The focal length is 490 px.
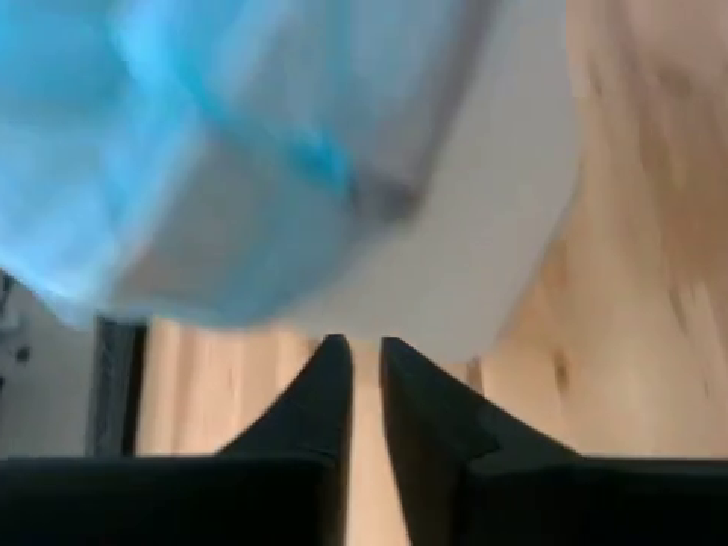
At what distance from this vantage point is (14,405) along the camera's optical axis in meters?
2.025

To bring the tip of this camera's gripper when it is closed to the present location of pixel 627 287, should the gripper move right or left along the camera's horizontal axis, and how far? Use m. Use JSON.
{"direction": "right", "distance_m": 0.161}

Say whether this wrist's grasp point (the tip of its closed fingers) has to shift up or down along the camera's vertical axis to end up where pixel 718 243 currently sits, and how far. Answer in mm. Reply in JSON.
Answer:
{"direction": "up", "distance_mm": 38}

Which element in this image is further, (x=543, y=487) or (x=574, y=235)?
(x=574, y=235)

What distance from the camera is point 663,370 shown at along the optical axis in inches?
11.65

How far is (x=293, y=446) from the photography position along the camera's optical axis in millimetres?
60

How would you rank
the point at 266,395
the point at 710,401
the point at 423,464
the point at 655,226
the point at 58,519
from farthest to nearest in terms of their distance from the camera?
the point at 266,395 → the point at 655,226 → the point at 710,401 → the point at 423,464 → the point at 58,519

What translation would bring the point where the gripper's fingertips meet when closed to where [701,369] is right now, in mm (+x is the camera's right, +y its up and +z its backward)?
(187, -34, -178)

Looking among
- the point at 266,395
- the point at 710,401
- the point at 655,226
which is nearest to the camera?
the point at 710,401

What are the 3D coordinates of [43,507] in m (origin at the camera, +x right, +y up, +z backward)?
(-0.023, -0.016, -0.032)

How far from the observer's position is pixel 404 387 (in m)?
0.083

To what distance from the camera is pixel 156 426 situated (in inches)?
18.85

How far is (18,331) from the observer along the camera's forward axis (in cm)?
218.2

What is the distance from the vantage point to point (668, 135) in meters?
0.333

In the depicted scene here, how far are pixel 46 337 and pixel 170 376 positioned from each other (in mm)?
1980

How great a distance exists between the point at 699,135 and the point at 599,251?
0.303 feet

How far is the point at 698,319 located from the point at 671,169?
0.320 feet

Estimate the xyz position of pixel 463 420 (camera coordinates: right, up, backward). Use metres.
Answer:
(0.013, -0.020, -0.068)

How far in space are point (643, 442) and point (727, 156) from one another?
0.179 meters

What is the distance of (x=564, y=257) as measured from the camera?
34.1 centimetres

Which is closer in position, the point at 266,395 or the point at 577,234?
the point at 577,234

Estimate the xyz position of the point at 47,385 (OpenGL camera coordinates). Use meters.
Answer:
(-1.322, -0.472, -1.936)

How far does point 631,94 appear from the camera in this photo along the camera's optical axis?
13.85 inches

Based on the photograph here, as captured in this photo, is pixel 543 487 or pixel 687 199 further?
pixel 687 199

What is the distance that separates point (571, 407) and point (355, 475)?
15.9cm

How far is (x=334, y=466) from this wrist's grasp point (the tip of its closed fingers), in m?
0.053

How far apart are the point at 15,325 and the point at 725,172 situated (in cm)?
265.6
